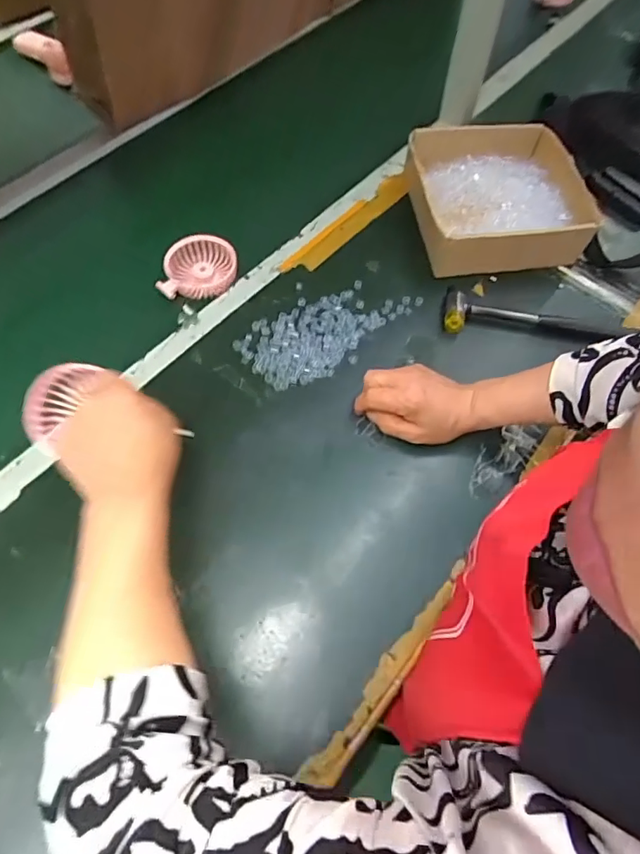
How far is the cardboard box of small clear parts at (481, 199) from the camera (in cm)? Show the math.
Edges: (409, 199), (594, 199)
Physical size ≈ 25.9 cm
Size in pixels = 594 − 409 = 185 px
Focal length ≈ 520 px
Distance from the camera = focal length × physical size / size in pixels = 520 × 25.9 / 185 = 72.8 cm
